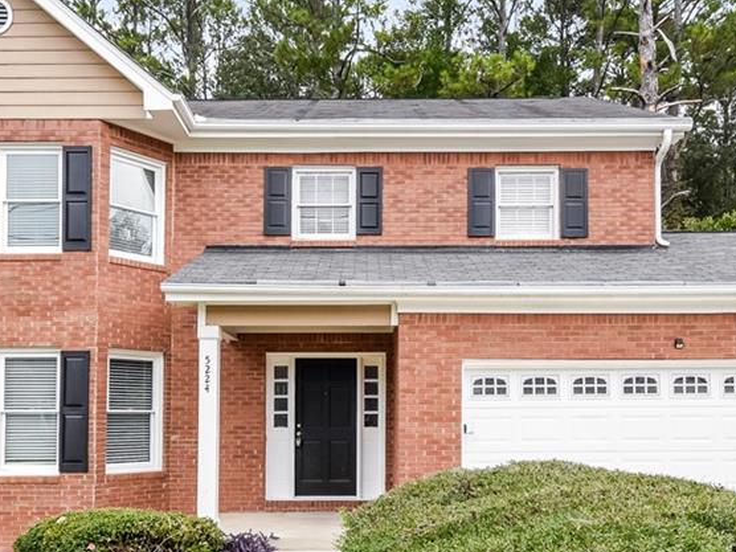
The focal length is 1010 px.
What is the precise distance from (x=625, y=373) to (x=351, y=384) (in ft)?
13.8

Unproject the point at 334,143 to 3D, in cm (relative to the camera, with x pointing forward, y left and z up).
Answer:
(1445, 49, 190)

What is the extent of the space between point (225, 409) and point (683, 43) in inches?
755

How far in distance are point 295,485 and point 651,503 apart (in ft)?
31.6

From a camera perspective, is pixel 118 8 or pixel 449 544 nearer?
pixel 449 544

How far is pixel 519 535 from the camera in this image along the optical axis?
4.99 m

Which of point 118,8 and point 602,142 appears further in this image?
point 118,8

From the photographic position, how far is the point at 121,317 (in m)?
12.9

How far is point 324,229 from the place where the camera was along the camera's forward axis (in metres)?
14.6

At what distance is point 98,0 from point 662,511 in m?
28.0

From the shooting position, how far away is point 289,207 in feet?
47.6

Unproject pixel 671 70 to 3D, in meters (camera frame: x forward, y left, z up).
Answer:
(26.76, -8.07, 5.46)

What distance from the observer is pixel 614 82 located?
2977 centimetres

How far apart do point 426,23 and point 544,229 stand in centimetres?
1581

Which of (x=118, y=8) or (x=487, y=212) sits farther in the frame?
(x=118, y=8)

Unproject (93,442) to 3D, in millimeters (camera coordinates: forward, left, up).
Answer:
(12393, 3340, -2020)

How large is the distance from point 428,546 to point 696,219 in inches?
967

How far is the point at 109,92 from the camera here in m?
12.6

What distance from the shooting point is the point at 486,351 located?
12.5m

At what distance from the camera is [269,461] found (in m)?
14.7

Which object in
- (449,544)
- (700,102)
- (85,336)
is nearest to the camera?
(449,544)

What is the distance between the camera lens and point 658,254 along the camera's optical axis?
14.0 m

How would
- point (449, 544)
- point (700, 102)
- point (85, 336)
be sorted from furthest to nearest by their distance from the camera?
point (700, 102) > point (85, 336) > point (449, 544)
